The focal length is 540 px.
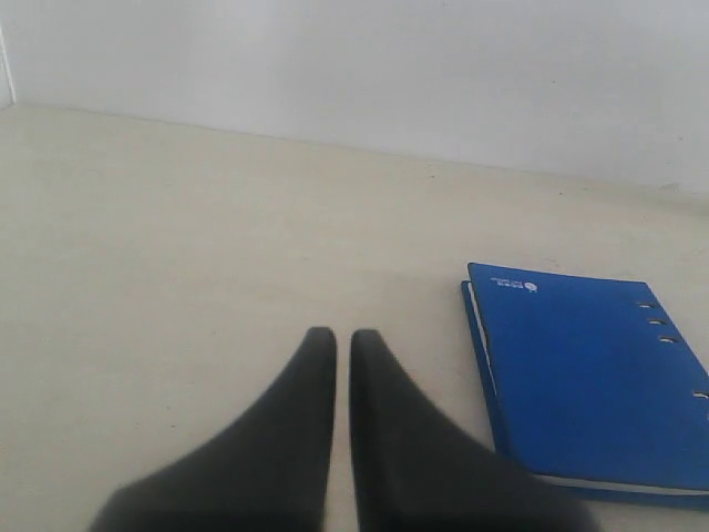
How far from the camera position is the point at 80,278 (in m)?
0.417

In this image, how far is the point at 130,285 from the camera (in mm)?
417

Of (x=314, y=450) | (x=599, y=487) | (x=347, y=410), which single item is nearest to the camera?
(x=314, y=450)

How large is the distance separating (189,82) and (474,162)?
35.9 centimetres

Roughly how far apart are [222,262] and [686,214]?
524mm

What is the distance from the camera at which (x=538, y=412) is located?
0.330 meters

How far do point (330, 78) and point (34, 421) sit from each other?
0.462m

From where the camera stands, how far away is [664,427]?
33.0 centimetres

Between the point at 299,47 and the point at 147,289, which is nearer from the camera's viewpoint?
the point at 147,289

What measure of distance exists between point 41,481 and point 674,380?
38.1 centimetres

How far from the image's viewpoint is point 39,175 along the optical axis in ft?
1.774

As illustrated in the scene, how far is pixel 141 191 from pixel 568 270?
41.4 cm

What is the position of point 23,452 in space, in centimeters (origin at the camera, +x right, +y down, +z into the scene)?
(-17.5, 11.2, 29.3)

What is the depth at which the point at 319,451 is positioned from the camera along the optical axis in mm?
67

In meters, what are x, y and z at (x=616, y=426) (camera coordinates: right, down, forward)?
(0.157, 0.110, 0.328)

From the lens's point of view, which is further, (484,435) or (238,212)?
(238,212)

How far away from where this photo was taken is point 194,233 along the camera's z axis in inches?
19.15

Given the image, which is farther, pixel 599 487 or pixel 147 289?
pixel 147 289

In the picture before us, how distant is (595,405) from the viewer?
0.340 m

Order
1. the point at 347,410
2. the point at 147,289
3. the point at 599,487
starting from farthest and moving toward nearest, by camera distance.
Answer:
the point at 147,289 > the point at 599,487 > the point at 347,410

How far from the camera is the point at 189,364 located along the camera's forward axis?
1.172 feet

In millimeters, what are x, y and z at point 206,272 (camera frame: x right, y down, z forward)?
(-118, 25, 441)

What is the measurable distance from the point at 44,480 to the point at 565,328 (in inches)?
13.30
